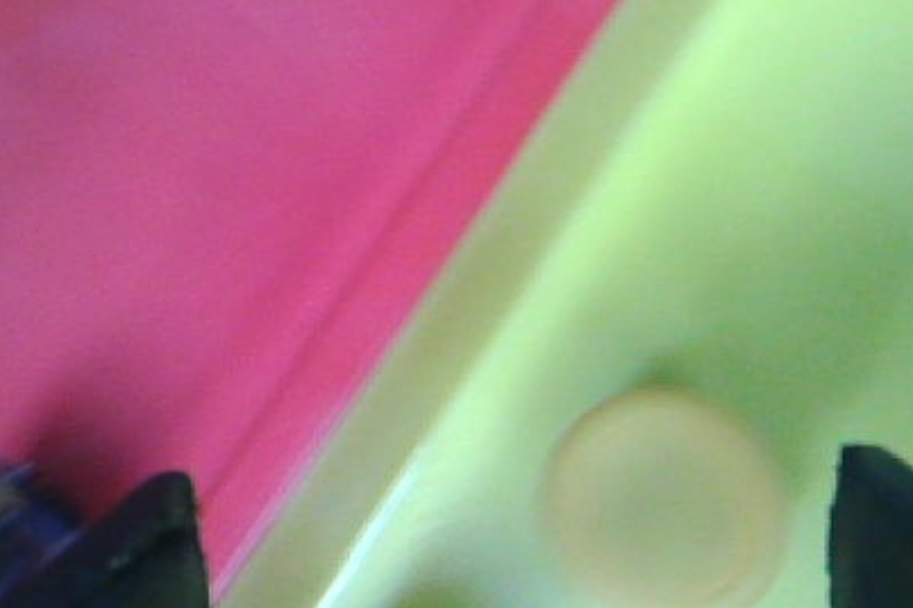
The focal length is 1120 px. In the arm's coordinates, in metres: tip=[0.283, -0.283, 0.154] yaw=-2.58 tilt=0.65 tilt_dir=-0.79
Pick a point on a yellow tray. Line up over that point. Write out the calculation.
Yellow tray: pixel (882, 175)
Going straight down, the gripper lands at: (594, 548)
Offset right in the picture ≈ 0.058 m
Offset up in the picture ≈ 0.078 m
Picture right, in the arm's axes = (cos(yaw), sin(yaw)) = (cos(-2.58), sin(-2.58)) = (-0.846, -0.533)
Picture up, in the arm's axes = (-sin(yaw), cos(yaw)) = (0.533, -0.846)
Move = offset right × picture right + offset up × picture up = 0.058 × (-0.846, -0.533) + 0.078 × (0.533, -0.846) = (-0.007, -0.097) m
Target = tip + move = (0.283, -0.283) + (-0.007, -0.097) = (0.276, -0.380) m
Length of the move = √((-0.007)² + (-0.097)²) = 0.097 m
Lined up to begin with (within 0.02 m)? 0.097 ≥ 0.02, so no
